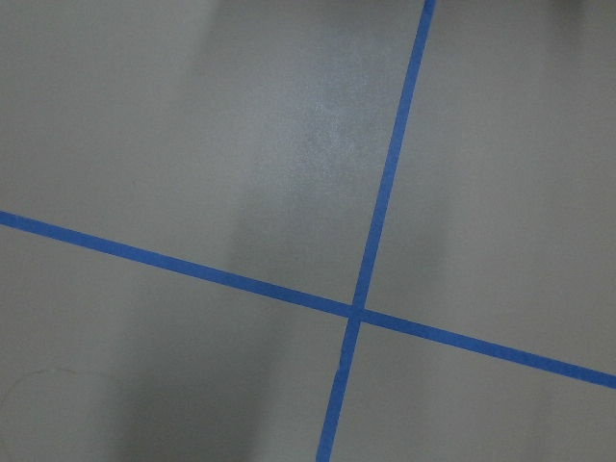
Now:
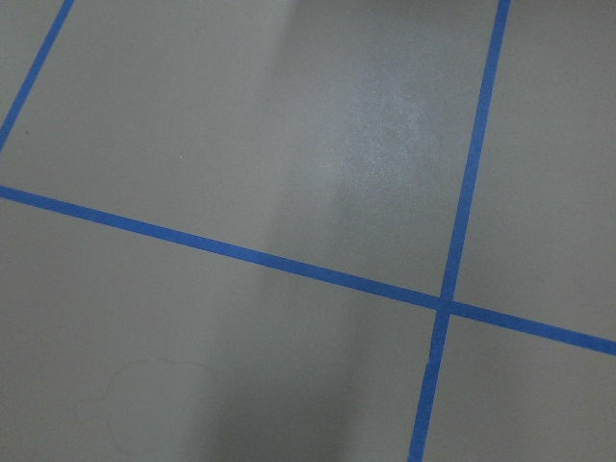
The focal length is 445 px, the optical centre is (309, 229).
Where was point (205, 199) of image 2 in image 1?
[115, 201]
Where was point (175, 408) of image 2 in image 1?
[75, 421]
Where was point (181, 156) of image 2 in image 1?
[90, 153]
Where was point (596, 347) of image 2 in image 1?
[494, 354]
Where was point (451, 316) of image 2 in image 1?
[362, 323]
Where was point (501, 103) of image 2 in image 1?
[419, 115]
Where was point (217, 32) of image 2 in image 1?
[134, 22]
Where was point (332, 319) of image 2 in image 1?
[244, 327]
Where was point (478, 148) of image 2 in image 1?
[395, 159]
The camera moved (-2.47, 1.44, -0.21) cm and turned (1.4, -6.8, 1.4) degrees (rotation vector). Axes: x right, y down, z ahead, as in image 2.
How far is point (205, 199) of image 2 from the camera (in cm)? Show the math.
In image 1: (115, 201)
Lens distortion: small
Corrected for the turn = (115, 201) rotated by (-1.4, 6.8, -1.4) degrees = (175, 217)
Disparity in x = 175 - 205 = -30 px
Pixels from centre = 175 - 309 = -134 px
Depth = (focal length * move right - pixels from centre * move ahead) / disparity = (445 * (-2.47) - (-134) * (-0.21)) / (-30) = (-1099.15 - 28.14) / (-30) = -1127.29 / (-30) = 37.6 cm
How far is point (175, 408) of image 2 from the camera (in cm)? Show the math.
In image 1: (75, 421)
Lens distortion: small
Corrected for the turn = (75, 421) rotated by (-1.4, 6.8, -1.4) degrees = (141, 428)
Disparity in x = 141 - 175 = -34 px
Pixels from centre = 141 - 309 = -168 px
Depth = (focal length * move right - pixels from centre * move ahead) / disparity = (445 * (-2.47) - (-168) * (-0.21)) / (-34) = (-1099.15 - 35.28) / (-34) = -1134.43 / (-34) = 33.4 cm
